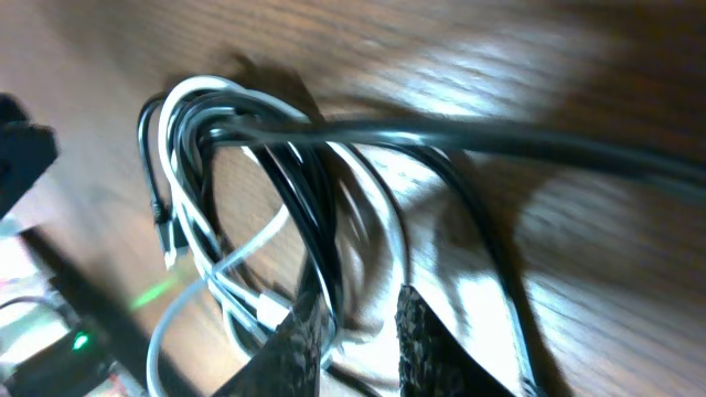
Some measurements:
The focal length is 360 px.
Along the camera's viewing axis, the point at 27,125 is 6.1 in out.
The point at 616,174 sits 2.6 in from the camera.
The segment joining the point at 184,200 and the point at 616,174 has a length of 5.7 in.
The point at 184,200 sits 5.9 in from the camera.
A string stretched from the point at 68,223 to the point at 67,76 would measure 7.7 in.
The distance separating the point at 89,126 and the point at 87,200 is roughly 3.5 in.
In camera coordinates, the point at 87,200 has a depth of 10.4 in.
